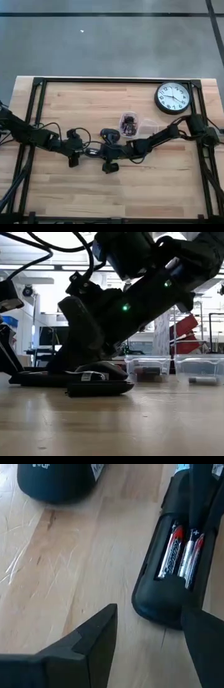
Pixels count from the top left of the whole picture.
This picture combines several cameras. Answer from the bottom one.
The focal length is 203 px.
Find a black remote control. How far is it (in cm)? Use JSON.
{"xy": [175, 570], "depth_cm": 12.2}
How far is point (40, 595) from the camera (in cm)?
13.3
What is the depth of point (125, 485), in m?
0.170
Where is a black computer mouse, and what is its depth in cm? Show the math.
Position in the image: (58, 479)
Edge pixels: (18, 484), (95, 484)
Size in the image = 95 - 18 = 77 px
Physical size ≈ 5.7 cm
Depth = focal length · physical size / size in the image = 203 · 5.7 / 77 = 15.0 cm
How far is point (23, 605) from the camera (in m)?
0.131
